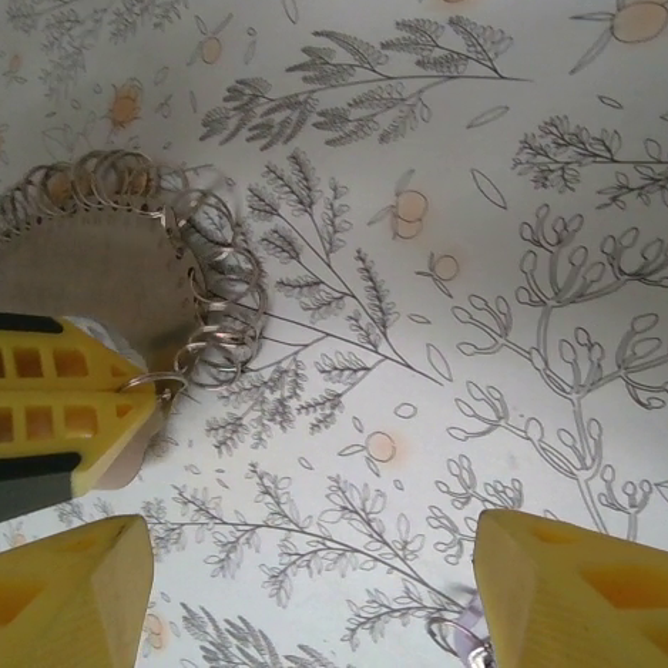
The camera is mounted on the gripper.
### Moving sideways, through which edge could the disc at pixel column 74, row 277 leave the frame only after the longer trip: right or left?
right

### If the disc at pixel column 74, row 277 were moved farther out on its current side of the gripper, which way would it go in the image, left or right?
left

